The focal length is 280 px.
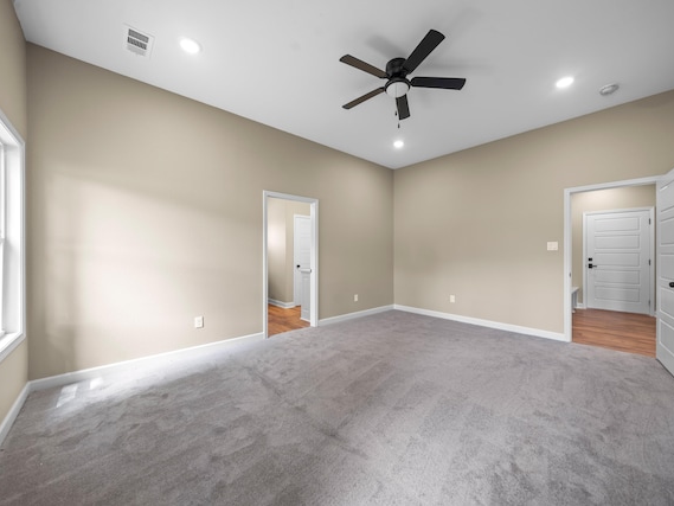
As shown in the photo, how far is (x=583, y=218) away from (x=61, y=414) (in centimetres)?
835

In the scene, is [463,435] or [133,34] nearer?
[463,435]

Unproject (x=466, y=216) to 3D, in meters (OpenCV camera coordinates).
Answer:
(2.26, -0.64, 4.71)

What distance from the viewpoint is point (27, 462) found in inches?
65.6

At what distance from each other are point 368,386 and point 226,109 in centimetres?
362

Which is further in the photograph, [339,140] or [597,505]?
[339,140]

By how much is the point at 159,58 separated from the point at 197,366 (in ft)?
9.95

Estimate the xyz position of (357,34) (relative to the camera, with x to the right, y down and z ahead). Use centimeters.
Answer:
(17, -180, 227)

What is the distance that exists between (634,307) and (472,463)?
244 inches

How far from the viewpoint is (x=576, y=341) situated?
3.57m

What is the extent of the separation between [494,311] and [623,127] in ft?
9.35

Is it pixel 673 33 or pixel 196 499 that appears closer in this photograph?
pixel 196 499

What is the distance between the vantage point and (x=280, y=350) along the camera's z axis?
11.3 feet

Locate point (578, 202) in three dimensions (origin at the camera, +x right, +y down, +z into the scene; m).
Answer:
(5.17, -1.08, 5.67)

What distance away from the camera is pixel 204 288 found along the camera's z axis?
3.40 meters

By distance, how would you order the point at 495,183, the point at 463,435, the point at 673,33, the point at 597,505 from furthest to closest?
1. the point at 495,183
2. the point at 673,33
3. the point at 463,435
4. the point at 597,505

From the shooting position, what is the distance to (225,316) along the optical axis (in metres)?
3.56

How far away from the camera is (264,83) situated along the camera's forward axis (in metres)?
2.97

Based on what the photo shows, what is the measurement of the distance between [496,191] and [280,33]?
3726 mm

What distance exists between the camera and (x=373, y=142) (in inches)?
177

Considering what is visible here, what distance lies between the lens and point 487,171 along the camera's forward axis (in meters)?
4.41

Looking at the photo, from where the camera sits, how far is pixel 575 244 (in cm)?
573

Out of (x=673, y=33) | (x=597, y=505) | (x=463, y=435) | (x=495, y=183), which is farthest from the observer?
(x=495, y=183)
